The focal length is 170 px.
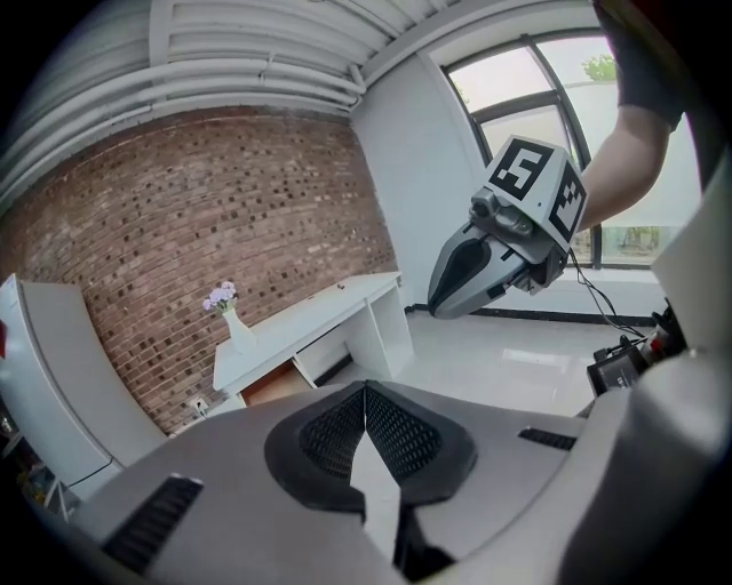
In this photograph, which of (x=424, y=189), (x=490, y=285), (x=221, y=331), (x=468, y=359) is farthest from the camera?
(x=424, y=189)

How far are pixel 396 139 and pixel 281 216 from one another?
4.781 feet

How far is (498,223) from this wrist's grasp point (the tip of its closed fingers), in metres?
0.174

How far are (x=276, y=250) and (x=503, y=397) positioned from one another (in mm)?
1851

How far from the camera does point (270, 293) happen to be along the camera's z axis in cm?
119.5

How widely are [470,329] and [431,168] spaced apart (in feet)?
5.359

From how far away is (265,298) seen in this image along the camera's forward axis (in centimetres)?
117.2

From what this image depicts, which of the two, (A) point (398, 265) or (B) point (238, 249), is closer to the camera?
(B) point (238, 249)

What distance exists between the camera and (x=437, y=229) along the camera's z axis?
1.679m

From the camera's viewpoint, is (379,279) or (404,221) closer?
(379,279)

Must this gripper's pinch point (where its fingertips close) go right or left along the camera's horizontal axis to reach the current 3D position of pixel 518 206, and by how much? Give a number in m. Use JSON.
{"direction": "right", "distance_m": 0.123}

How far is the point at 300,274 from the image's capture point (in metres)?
1.350

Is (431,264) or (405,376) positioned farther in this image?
(431,264)

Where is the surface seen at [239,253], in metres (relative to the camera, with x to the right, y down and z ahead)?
(-0.880, -0.279, 1.036)

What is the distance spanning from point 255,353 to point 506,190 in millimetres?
906

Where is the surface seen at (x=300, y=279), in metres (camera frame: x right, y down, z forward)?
(-0.533, -0.110, 1.350)

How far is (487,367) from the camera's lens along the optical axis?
41.58 inches

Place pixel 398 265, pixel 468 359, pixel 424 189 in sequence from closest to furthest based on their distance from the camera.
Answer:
1. pixel 468 359
2. pixel 424 189
3. pixel 398 265

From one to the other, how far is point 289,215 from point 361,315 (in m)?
0.983

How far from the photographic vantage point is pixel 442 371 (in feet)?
3.880

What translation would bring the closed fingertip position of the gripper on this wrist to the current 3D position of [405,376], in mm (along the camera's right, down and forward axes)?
(297, 596, 1140)

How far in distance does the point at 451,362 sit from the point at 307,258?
1436 mm

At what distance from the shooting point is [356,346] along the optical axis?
143.5cm

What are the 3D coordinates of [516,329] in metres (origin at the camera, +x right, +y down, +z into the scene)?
(1.369, 0.335, 1.271)

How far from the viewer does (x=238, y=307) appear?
1041 millimetres

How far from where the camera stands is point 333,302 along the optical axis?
1.081 meters

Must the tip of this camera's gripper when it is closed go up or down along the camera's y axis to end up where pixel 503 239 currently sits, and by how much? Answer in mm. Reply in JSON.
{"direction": "up", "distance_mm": 105}
